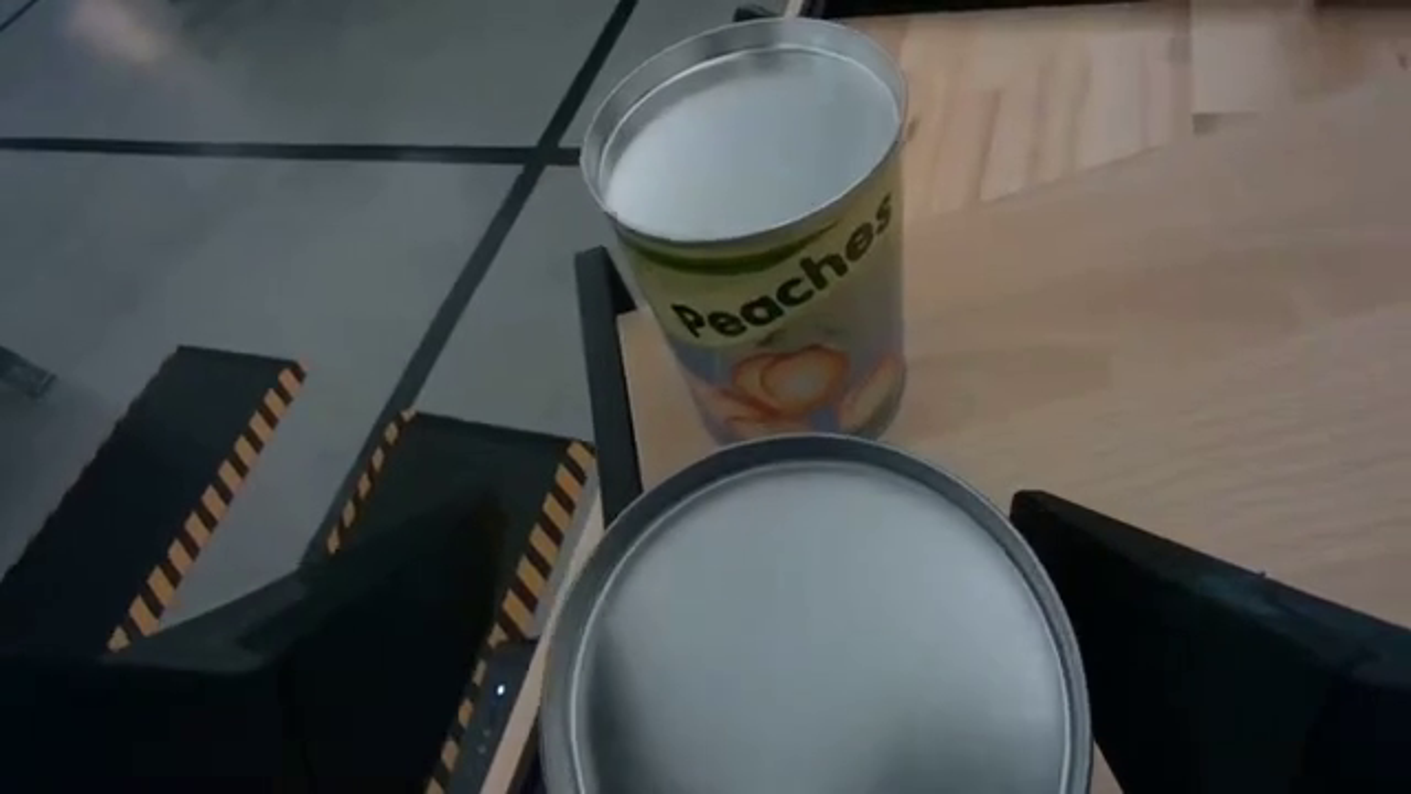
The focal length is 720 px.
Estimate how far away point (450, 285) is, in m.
1.83
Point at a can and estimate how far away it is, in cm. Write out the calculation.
Location: (741, 142)
Edges: (616, 229), (900, 229)
Apparent size = 900 - 616 = 284 px
Actual size ≈ 6.1 cm
Distance = focal length * actual size / apparent size = 720 * 6.1 / 284 = 15.5 cm
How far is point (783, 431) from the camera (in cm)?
18.9
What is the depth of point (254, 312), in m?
1.96
